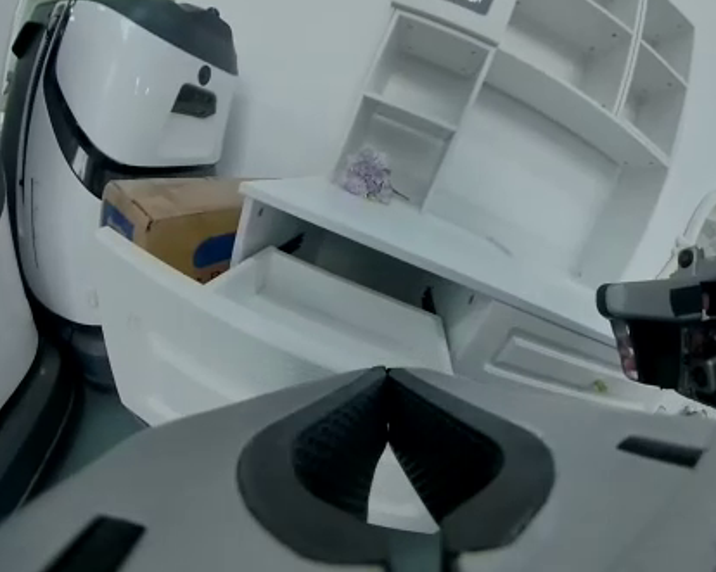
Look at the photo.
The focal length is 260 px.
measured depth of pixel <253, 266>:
41 centimetres.
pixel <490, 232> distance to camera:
87 centimetres.
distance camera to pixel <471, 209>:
84 centimetres.
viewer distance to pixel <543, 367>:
38 centimetres.
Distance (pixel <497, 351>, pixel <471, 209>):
62 centimetres.
